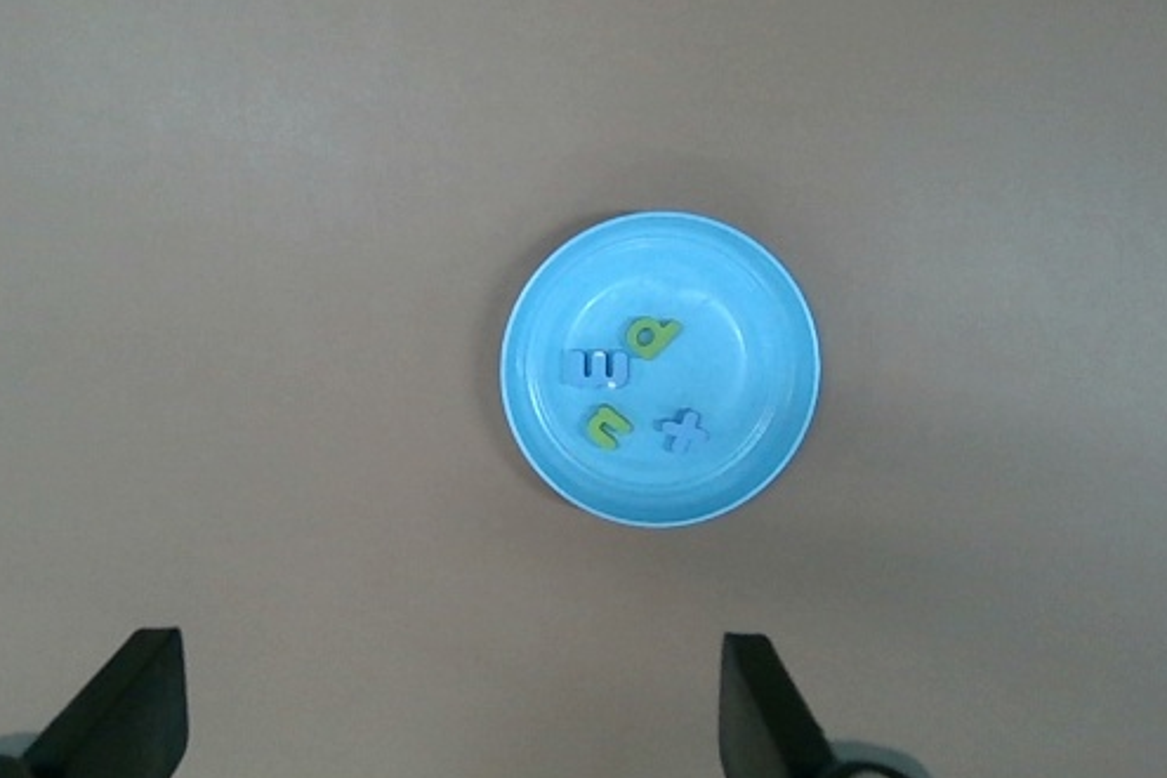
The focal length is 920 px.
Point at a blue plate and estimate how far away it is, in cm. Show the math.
Position in the image: (661, 364)
Endpoints: (548, 482), (773, 257)
Size in pixels = sqrt((773 - 548)**2 + (482 - 257)**2) = 318 px
Actual size ~ 20.0 cm
Depth = focal length * actual size / size in pixels = 920 * 20.0 / 318 = 57.9 cm
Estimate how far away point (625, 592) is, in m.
0.617
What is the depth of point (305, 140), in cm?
58.7
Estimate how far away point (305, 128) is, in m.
0.587
